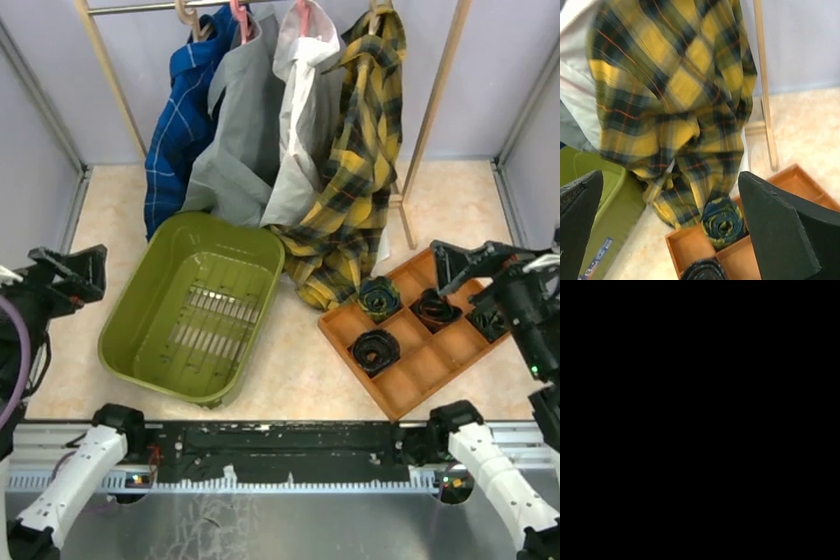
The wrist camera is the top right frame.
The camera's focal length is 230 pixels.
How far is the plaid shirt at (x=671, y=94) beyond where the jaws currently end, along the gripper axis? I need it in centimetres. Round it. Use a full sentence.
Along the gripper's pointing direction, the plaid shirt at (x=671, y=94) lies ahead of the fingertips by 22 cm.
